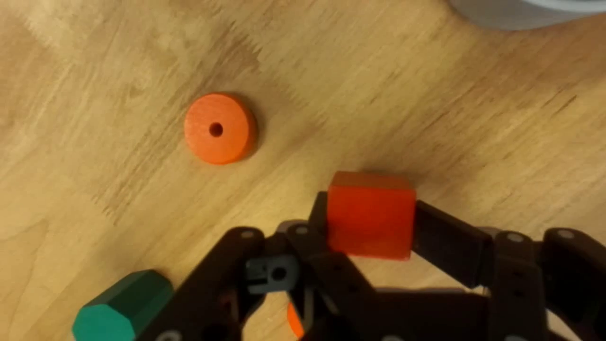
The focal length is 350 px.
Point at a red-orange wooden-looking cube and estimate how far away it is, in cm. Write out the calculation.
Location: (371, 226)
Edges: (326, 211), (413, 220)
Size in pixels = sqrt((413 - 326)**2 + (220 - 211)**2) = 87 px
Real size ~ 3.4 cm
Depth = focal length * real size / size in pixels = 350 * 3.4 / 87 = 13.7 cm
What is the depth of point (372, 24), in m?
0.16
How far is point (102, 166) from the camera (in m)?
0.20
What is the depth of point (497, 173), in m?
0.17
